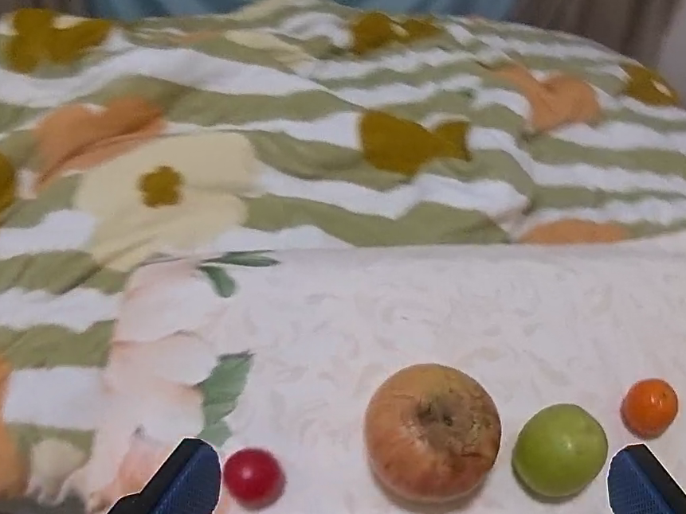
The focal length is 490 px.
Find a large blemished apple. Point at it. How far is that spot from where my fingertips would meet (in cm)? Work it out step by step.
Where the fingertips would meet: pixel (415, 438), depth ≈ 13.1 cm
Large blemished apple: pixel (432, 434), depth ≈ 22.6 cm
Ahead = object depth - fingertip depth = 22.6 - 13.1 = 9.5 cm
Right of the fingertips ≈ 0.8 cm
Down from the fingertips ≈ 2.3 cm
Total distance = √(ahead² + right² + down²) = √(9.5² + 0.8² + 2.3²) = 9.8 cm
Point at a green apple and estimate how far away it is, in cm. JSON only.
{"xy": [560, 449], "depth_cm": 24.7}
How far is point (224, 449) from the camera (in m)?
0.267
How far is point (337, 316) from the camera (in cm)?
33.2
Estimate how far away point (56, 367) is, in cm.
45.8
